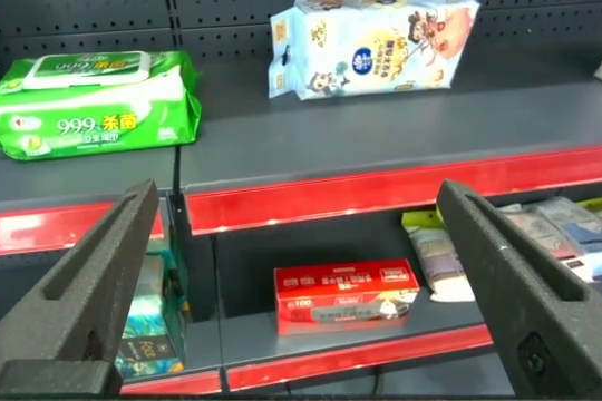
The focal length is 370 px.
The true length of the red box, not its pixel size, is 9.3 inches.
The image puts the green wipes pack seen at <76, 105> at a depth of 13.8 inches.
